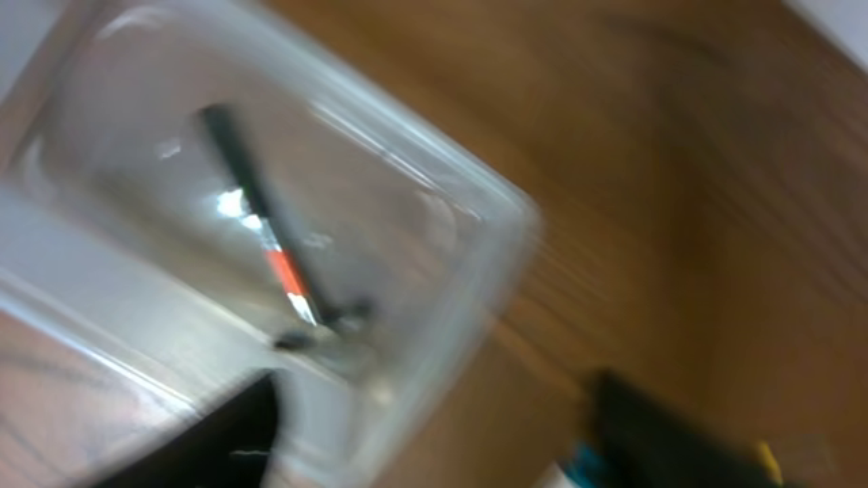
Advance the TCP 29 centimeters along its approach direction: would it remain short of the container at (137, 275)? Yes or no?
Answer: No
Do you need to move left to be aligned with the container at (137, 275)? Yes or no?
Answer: Yes
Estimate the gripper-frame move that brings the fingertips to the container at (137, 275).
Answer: Left by 20.7 centimeters, down by 7.8 centimeters, forward by 19.6 centimeters
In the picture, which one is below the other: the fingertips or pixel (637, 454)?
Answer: Pixel (637, 454)
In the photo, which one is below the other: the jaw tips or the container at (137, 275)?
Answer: The jaw tips
